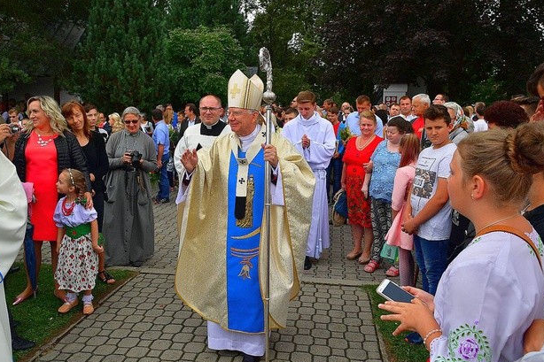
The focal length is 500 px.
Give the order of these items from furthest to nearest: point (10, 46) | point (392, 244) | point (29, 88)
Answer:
point (29, 88) > point (10, 46) > point (392, 244)

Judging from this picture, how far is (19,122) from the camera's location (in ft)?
23.6

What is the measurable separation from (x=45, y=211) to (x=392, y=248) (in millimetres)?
3484

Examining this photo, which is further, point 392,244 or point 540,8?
point 540,8

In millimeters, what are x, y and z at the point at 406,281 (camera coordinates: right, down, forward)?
(1338, 1008, 5015)

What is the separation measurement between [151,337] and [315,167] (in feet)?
11.3

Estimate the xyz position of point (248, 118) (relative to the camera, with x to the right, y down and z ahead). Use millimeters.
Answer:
(-195, -520, 4096)

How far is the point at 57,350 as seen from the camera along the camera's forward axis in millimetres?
4088

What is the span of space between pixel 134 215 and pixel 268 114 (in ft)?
11.2

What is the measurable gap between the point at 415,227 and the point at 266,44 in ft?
103

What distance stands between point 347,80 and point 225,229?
20.5 metres

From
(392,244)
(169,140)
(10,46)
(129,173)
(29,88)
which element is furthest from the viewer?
(29,88)

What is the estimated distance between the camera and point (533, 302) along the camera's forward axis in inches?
66.7

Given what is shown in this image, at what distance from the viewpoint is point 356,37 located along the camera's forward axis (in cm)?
2187

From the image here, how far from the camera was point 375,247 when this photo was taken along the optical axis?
6.51 metres

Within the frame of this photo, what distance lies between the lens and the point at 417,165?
178 inches

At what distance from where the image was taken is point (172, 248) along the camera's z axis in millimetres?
7360

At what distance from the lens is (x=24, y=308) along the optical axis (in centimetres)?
483

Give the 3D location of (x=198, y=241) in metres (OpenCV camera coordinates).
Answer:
(-0.62, 0.50, 4.15)

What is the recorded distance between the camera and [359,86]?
942 inches

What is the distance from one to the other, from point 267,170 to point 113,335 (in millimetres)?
2160

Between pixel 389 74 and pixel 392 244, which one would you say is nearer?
pixel 392 244
